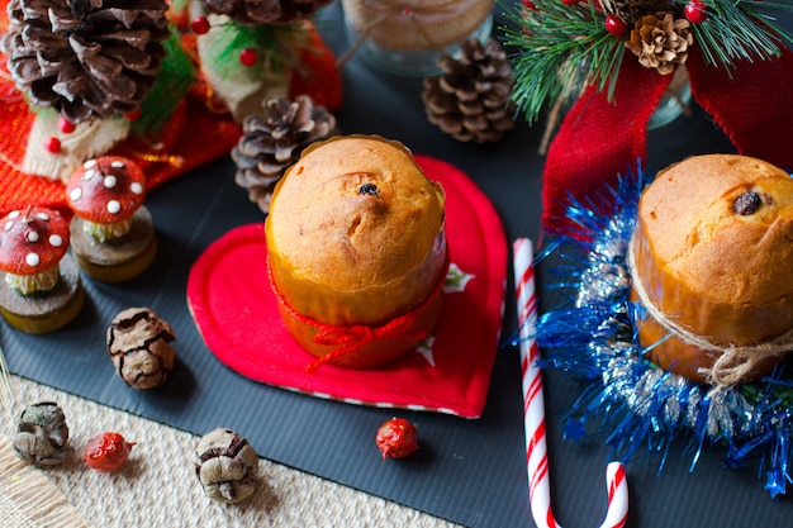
In this image, is the pine cone located at (278, 143) over 20 inches away from the camera?
Answer:
yep
Tell me if the spot at (242, 246) is beyond 20 inches from the camera.
Answer:
yep
camera to the red ribbon located at (360, 331) distance pls
Answer:
roughly 25.4 inches
Distance from the red ribbon located at (360, 331) to the red mushroom cap with white dot located at (107, 189)?
Answer:
roughly 5.0 inches
Tell me how far into the scene the red mushroom cap with white dot located at (107, 189) sits, measured from the camera.
Answer:
roughly 26.4 inches
